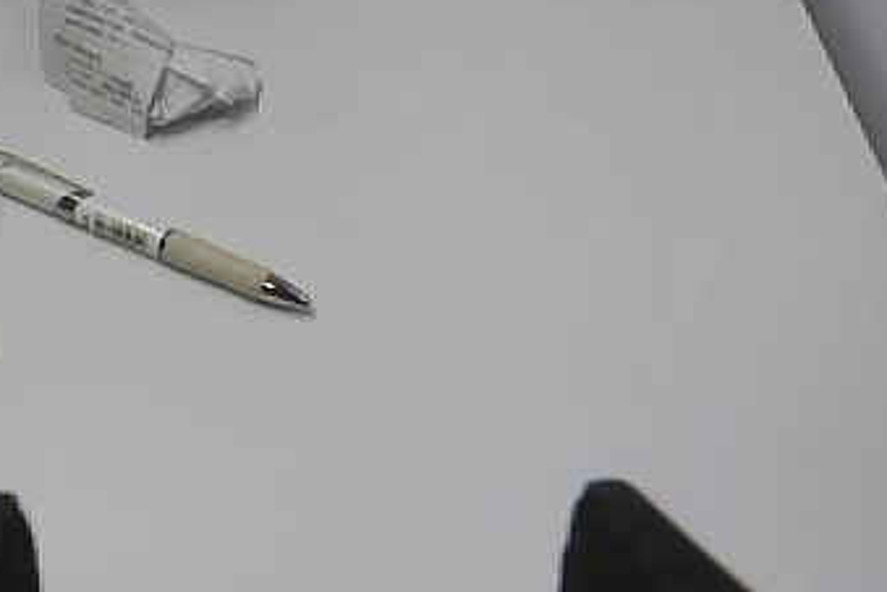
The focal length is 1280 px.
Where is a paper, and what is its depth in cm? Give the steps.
Pixel: (121, 69)
Opposite edges: (90, 115), (148, 19)
Span in pixels = √((148 − 90)² + (115 − 19)²) = 112 px
Actual span ≈ 4.1 cm
Distance from the camera = focal length × actual span / span in pixels = 1280 × 4.1 / 112 = 46.9 cm
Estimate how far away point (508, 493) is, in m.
0.39
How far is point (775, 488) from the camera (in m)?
0.39
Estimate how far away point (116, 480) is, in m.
0.38
